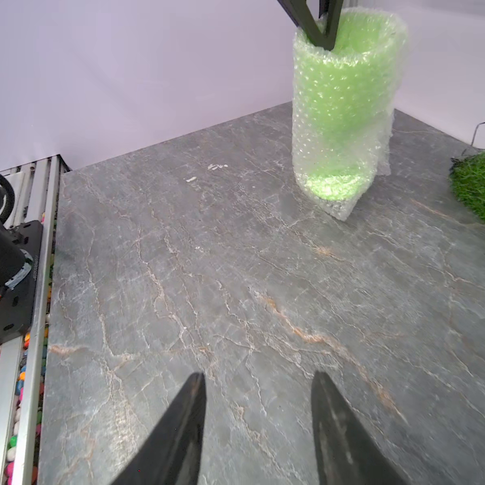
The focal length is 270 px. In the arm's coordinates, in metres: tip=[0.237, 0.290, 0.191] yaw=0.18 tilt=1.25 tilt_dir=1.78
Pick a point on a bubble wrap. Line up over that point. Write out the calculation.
Bubble wrap: pixel (346, 81)
Spot straight below the gripper: (275, 468)
Offset right in the image ≈ 0.069 m
Offset up in the image ≈ 0.191 m
Image right, in the arm's axes = (cos(yaw), sin(yaw)) = (cos(0.18), sin(0.18)) = (0.984, 0.179)
Image up, in the arm's axes = (-sin(yaw), cos(yaw)) = (-0.179, 0.984)
Move = offset right × image right + offset up × image up = 0.069 × (0.984, 0.179) + 0.191 × (-0.179, 0.984) = (0.034, 0.200) m
New position = tip + move = (0.237, 0.290) + (0.034, 0.200) = (0.271, 0.490) m
Distance to move = √(0.034² + 0.200²) = 0.203 m
Already lined up (within 0.02 m)? 0.203 ≥ 0.02, so no
